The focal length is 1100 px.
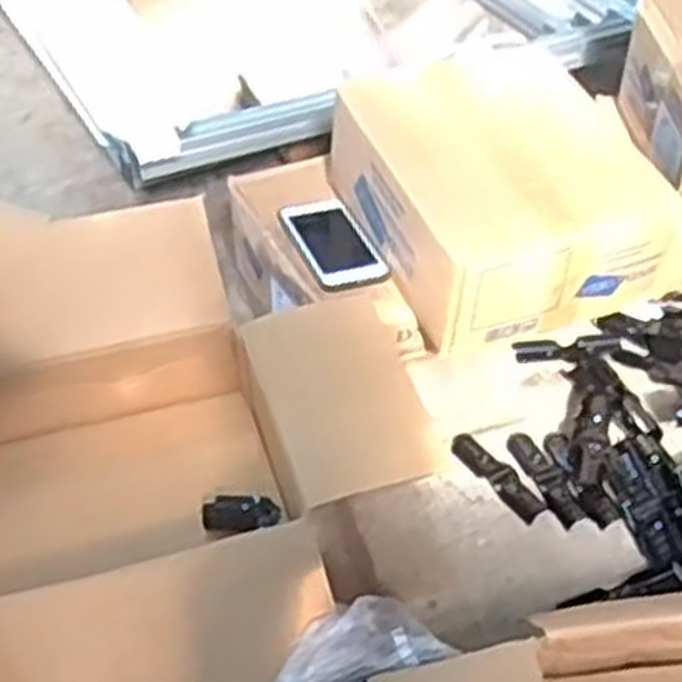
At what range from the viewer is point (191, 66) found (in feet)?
5.290

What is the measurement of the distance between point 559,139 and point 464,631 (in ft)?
1.789

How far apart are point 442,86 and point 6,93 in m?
0.827

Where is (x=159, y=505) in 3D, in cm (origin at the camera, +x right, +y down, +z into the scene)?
(-17.4, 15.9, 106.0)

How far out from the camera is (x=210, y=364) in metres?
1.129

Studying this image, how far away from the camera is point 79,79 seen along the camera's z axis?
1680mm

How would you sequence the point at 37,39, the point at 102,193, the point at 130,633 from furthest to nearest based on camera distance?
the point at 37,39 → the point at 102,193 → the point at 130,633

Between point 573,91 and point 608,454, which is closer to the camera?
point 608,454

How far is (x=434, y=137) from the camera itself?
119.2 cm

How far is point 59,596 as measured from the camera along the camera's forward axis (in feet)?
2.852

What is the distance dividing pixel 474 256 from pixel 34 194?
0.745 meters

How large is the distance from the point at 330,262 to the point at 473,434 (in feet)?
0.885

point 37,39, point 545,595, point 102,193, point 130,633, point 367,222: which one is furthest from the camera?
point 37,39

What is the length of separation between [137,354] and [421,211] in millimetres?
319

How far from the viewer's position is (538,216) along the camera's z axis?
43.96 inches

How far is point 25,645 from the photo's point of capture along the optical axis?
85.5cm

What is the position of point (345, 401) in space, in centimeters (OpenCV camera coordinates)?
(0.5, 5.6, 102.0)

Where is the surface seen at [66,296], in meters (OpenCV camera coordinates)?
(-0.277, -0.044, 1.138)

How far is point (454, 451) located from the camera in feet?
3.802

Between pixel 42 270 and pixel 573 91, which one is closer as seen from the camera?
pixel 42 270

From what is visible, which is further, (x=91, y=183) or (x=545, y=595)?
(x=91, y=183)

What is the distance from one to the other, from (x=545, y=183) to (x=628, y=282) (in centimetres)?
13.9

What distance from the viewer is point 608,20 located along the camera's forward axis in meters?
1.621
